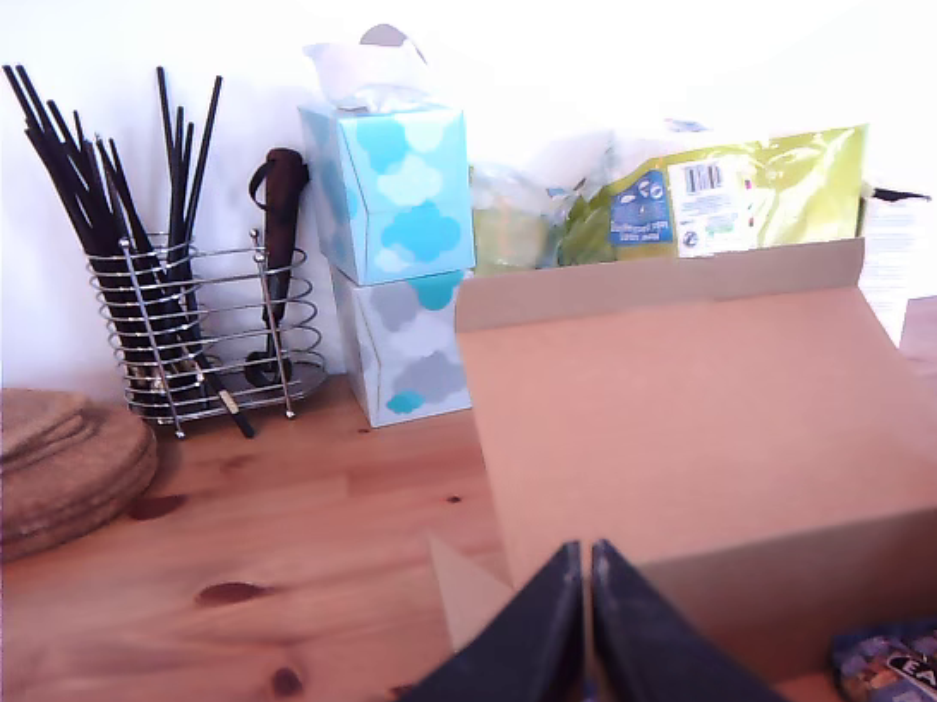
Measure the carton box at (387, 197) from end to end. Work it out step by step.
Real size ≈ 11.4 cm
Opposite edges: (381, 116), (395, 280)
Size in the image = √((395 − 381)² + (280 − 116)²) = 165 px
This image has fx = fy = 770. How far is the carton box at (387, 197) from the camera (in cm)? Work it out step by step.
Distance = focal length × real size ÷ size in the image = 770 × 11.4 ÷ 165 = 53.2 cm
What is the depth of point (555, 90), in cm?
68.0
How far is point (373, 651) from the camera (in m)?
0.387
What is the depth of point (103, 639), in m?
0.401
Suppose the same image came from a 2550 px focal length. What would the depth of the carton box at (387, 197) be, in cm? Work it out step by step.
Distance = focal length × real size ÷ size in the image = 2550 × 11.4 ÷ 165 = 176.2 cm
